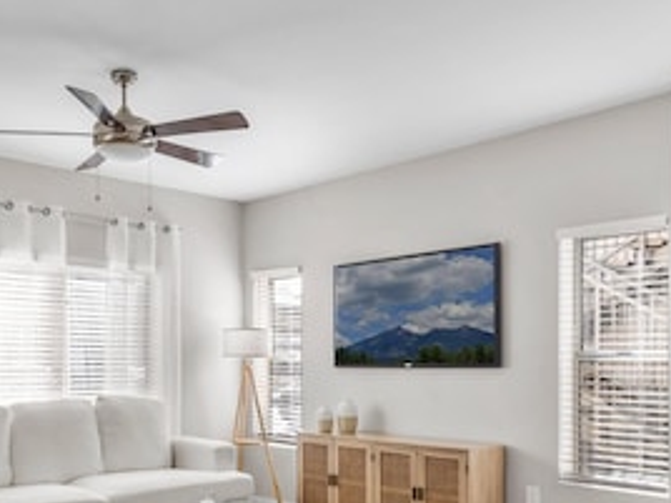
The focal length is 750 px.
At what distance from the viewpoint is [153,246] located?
5.92 m

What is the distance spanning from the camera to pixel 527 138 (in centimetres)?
507

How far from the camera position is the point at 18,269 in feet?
16.9

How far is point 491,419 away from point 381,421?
91 centimetres

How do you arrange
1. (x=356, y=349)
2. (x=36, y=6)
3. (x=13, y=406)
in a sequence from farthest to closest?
(x=356, y=349)
(x=13, y=406)
(x=36, y=6)

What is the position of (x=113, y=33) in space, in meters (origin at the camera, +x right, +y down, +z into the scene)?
(-0.99, -0.94, 3.37)

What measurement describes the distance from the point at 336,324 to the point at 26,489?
8.74 feet

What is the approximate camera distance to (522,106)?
461 cm

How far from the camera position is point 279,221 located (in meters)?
6.52

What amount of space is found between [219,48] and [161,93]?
0.65m

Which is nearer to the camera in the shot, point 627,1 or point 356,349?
point 627,1

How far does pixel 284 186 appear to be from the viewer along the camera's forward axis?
6.29 m

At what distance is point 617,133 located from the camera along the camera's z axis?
4676 millimetres

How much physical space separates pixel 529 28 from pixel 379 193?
7.79 feet

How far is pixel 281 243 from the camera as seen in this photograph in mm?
6470

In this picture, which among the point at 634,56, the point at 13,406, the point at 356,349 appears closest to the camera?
the point at 634,56

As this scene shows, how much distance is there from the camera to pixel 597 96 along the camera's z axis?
4500 millimetres

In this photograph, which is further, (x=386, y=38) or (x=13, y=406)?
(x=13, y=406)

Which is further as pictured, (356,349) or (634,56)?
(356,349)

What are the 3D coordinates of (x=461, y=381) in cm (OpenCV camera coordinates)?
(84, 91, 517)

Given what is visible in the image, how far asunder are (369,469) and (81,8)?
11.1 feet

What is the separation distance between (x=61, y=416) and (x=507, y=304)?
122 inches

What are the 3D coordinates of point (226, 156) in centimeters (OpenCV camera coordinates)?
(-78, -64, 530)
